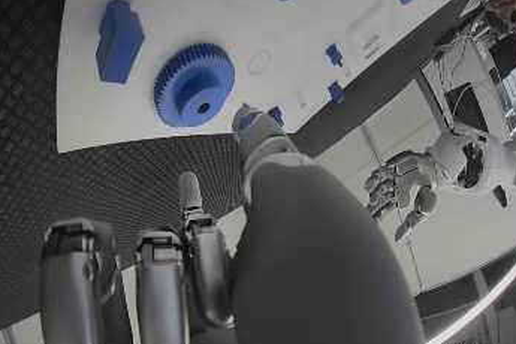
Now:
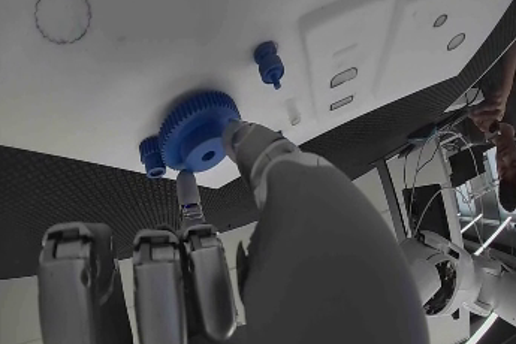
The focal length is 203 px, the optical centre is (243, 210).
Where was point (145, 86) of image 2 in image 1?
[279, 81]
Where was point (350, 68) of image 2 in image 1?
[374, 34]
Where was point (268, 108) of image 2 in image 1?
[331, 70]
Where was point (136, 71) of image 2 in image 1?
[278, 75]
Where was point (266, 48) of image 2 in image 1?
[333, 47]
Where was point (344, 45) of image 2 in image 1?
[369, 28]
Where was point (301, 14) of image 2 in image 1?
[347, 26]
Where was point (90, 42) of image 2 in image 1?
[264, 69]
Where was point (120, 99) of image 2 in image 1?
[266, 91]
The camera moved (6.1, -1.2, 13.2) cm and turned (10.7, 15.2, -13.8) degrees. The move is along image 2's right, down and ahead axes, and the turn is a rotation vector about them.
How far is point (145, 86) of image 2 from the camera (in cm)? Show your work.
In image 1: (279, 81)
Lens distortion: too large to triangulate
Depth ≈ 10.2 cm
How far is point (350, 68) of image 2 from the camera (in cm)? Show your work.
In image 1: (374, 34)
Lens distortion: too large to triangulate
Depth ≈ 13.5 cm
